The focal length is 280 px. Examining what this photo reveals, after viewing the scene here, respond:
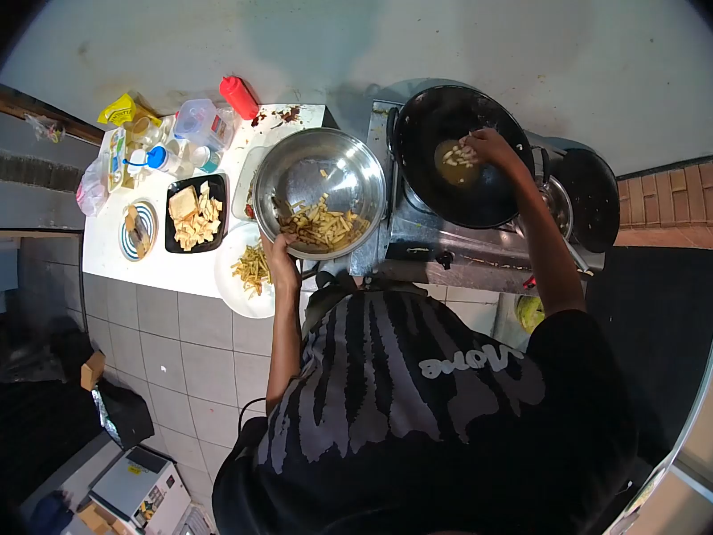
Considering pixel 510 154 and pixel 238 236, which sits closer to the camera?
pixel 510 154

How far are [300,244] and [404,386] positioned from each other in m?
0.350

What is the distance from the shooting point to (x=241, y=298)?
70.9cm

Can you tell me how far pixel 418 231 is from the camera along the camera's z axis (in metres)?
0.583

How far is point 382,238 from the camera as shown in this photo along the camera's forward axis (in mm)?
700

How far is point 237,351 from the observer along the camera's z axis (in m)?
1.486

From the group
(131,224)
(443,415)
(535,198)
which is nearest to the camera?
(443,415)

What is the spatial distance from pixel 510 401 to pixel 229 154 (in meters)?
0.863

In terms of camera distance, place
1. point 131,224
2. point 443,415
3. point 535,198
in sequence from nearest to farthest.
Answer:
point 443,415, point 535,198, point 131,224

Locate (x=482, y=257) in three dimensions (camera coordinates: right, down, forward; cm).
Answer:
(30.3, -2.5, 61.6)

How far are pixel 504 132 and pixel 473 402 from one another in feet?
1.876

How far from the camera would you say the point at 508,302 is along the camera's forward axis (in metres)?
1.381

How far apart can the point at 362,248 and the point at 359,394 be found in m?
0.494

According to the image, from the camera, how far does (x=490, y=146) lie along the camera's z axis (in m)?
0.388

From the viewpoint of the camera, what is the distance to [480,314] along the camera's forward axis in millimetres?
1502

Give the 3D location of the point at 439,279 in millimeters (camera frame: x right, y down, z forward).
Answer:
(220, 32, 708)

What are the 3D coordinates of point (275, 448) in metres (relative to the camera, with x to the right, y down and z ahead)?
(-0.078, 0.169, 0.209)

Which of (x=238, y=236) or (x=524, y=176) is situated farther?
(x=238, y=236)

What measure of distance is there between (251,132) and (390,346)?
28.83 inches

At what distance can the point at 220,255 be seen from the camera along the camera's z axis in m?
0.701

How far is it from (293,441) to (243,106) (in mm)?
799

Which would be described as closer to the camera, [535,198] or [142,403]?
[535,198]

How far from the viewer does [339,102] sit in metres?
0.680
